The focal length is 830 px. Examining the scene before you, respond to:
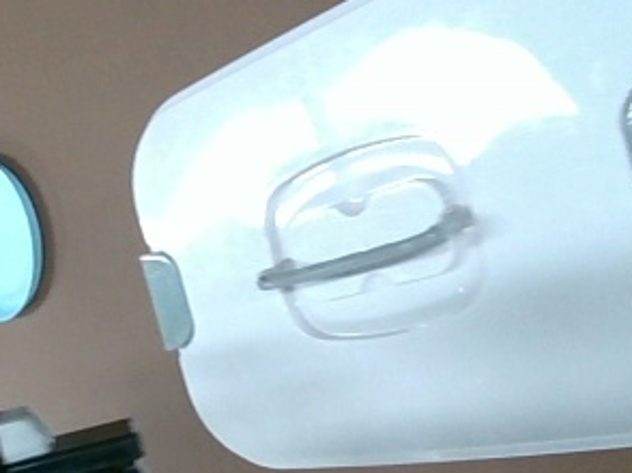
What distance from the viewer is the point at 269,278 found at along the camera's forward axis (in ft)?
1.561

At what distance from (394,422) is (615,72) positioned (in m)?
0.204

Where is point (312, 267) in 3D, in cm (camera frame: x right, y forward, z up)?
(-0.3, 45.5, -1.7)

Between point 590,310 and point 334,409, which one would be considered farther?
point 334,409

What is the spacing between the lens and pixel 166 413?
774mm

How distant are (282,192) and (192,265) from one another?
83 mm

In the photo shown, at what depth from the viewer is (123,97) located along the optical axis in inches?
29.26

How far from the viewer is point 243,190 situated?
1.581 ft

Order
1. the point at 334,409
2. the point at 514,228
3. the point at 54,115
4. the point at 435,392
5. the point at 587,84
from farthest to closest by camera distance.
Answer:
the point at 54,115 > the point at 334,409 > the point at 435,392 > the point at 514,228 > the point at 587,84

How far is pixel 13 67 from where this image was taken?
2.719ft

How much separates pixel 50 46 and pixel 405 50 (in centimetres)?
49.2

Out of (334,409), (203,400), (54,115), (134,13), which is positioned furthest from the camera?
(54,115)

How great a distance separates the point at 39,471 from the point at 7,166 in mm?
710

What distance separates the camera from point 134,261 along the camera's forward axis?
76.8cm

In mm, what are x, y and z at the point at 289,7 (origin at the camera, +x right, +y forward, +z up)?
(-21, 630, 168)

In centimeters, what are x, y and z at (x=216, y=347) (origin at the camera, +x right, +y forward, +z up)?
(-6.2, 50.9, -6.9)

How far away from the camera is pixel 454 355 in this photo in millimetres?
421

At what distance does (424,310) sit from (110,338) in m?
0.461

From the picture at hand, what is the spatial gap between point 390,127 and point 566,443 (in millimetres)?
172

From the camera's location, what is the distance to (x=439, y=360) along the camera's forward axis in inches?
16.77

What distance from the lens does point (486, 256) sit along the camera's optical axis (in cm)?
40.3

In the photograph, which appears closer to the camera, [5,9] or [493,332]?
[493,332]

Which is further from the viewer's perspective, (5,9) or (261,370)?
(5,9)
